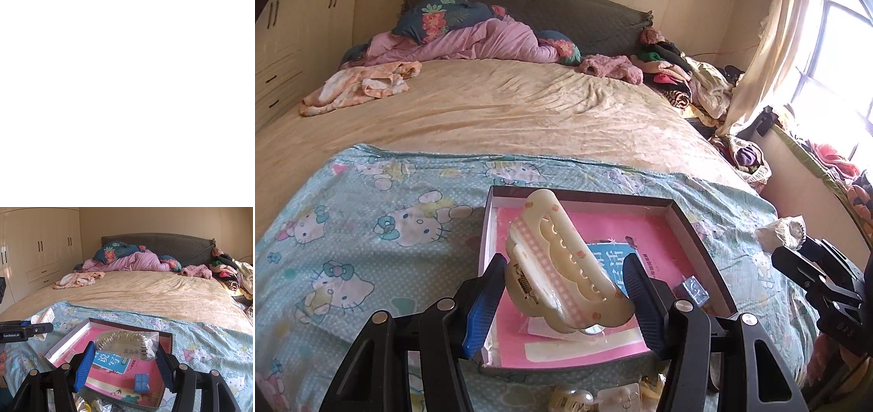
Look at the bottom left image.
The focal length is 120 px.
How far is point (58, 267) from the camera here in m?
2.09

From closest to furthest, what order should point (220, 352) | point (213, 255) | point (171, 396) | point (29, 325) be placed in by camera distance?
point (29, 325), point (171, 396), point (220, 352), point (213, 255)

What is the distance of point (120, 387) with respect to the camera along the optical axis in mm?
216

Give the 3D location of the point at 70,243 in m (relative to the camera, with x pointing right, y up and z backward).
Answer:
(-1.303, 1.565, -2.175)

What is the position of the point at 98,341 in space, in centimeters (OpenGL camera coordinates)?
(-2.8, -3.3, -11.4)

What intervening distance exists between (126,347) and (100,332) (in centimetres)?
30.8

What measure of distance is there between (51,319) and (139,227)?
2.35 metres

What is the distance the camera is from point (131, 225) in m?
1.89

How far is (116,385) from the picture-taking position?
0.22 meters

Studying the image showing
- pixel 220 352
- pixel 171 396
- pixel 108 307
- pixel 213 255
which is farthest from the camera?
pixel 213 255

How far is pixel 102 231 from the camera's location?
2160 mm

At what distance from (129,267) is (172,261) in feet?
1.83

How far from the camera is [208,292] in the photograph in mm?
763

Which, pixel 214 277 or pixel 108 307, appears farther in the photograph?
pixel 214 277

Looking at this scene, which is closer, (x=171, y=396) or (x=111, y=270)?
(x=171, y=396)

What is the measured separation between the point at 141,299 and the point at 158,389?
488mm

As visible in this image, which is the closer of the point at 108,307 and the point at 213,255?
the point at 108,307

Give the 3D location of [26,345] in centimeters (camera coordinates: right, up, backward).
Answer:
(-37.8, -13.2, -30.2)

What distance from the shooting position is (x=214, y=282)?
96.7 cm

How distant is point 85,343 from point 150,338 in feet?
0.99

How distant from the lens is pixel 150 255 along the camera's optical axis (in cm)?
138.1

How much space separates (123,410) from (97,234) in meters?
2.92

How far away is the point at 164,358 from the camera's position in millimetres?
80
